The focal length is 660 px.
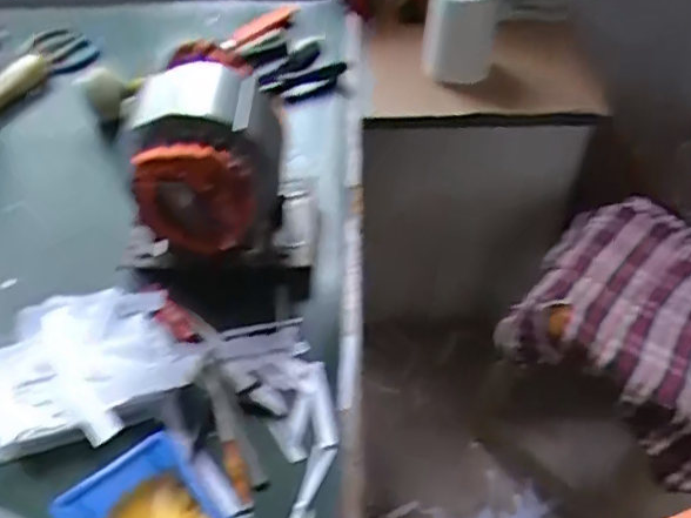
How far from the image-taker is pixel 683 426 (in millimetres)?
911

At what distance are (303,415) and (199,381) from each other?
100 millimetres

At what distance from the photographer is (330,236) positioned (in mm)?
709

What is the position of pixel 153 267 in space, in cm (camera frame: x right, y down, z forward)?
(-19.9, 0.9, 68.2)

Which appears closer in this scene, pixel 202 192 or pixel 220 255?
pixel 202 192

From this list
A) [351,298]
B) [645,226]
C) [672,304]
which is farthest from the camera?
[645,226]

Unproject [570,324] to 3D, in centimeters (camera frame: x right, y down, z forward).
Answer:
(34.7, 10.1, 101.1)

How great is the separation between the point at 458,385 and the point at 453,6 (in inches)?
37.45

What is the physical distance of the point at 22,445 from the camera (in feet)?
1.82

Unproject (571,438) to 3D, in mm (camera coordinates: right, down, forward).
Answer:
(466, 370, 1350)

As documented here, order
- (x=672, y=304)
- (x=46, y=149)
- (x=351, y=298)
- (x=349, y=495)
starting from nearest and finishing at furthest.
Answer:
(x=349, y=495) < (x=351, y=298) < (x=46, y=149) < (x=672, y=304)

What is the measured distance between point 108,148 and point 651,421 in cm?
84.7

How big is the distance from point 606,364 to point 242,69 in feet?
2.32

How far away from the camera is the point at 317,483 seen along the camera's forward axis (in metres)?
0.53

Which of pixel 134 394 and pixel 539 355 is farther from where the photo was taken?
pixel 539 355

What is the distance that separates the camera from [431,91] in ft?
4.29

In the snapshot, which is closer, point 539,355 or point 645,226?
point 539,355

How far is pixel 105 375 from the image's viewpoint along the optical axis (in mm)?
589

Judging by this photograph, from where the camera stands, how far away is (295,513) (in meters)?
0.52

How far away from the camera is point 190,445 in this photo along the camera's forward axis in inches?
22.10

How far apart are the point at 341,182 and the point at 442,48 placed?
48.9 cm

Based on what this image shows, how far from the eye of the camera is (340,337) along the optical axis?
639mm

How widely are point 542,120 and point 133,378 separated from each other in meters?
0.97
